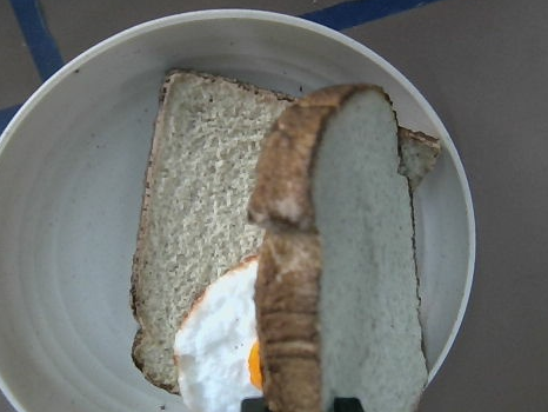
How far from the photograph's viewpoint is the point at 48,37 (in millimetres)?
205

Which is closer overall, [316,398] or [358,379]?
[316,398]

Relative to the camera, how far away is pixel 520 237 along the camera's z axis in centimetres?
26.3

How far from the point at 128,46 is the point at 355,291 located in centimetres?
11.2

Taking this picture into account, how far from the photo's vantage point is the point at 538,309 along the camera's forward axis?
0.276 metres

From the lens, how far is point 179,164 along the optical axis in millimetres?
203

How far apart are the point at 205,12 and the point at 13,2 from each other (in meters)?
0.073

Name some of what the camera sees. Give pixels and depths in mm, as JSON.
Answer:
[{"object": "tanner slice", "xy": [207, 210], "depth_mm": 211}, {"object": "fried egg", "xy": [216, 353], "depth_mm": 219}, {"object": "pale bread", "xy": [360, 305], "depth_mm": 156}, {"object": "round off-white plate", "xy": [35, 305], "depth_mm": 214}]

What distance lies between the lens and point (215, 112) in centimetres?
20.1

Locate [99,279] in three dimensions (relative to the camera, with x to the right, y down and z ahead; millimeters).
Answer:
(-73, 31, 224)

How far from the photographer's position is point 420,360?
8.16 inches

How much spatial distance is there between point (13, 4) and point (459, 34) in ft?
0.575

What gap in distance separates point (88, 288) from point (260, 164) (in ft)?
0.410

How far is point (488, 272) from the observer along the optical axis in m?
0.265

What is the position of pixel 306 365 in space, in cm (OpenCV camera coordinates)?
(0.8, 3.9, 13.2)

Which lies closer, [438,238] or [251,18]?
[251,18]

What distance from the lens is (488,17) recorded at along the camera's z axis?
0.235 metres

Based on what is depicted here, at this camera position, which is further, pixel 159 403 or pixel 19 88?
pixel 159 403
